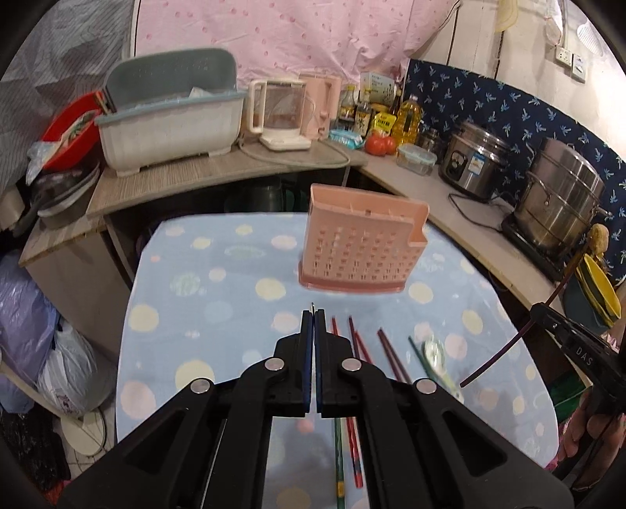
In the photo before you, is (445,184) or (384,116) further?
(384,116)

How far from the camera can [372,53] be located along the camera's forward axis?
0.845 meters

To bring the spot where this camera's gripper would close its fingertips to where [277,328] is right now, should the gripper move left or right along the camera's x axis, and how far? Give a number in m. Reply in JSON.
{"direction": "left", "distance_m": 0.050}

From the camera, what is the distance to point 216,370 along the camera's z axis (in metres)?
0.254

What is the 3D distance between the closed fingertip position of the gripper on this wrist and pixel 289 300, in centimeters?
23.2

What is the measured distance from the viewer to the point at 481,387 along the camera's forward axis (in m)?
0.266

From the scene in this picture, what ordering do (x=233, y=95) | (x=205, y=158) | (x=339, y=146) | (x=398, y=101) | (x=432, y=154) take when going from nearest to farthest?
(x=233, y=95), (x=205, y=158), (x=339, y=146), (x=432, y=154), (x=398, y=101)

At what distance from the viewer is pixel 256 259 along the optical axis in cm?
41.3

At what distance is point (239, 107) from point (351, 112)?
0.647 metres

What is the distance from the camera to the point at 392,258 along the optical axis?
0.354 metres

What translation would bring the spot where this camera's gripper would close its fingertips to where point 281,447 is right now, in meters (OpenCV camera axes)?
(-0.035, 0.175, 0.068)

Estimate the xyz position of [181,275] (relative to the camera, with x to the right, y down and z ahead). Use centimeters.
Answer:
(-21.8, 3.5, 35.4)

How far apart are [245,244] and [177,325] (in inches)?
7.84

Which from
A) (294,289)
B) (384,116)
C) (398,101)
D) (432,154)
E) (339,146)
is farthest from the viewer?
(398,101)

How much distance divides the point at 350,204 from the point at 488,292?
1.261 ft

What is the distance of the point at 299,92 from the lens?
0.605 metres

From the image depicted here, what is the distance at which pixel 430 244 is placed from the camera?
535 mm

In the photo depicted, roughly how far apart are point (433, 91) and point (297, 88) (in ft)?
2.708

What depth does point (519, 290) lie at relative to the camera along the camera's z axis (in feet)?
1.345

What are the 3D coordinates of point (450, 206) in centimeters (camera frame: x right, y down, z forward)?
(42.1, -14.6, 64.7)

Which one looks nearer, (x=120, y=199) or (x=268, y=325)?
(x=268, y=325)

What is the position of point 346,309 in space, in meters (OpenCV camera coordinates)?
(0.050, 0.085, 0.361)

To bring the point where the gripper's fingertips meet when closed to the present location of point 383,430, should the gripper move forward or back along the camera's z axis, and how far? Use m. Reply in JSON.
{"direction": "back", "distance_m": 0.082}

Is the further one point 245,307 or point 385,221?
point 245,307

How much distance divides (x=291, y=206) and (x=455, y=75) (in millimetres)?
1039

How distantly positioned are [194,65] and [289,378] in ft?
2.689

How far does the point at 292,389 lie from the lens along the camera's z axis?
0.070 m
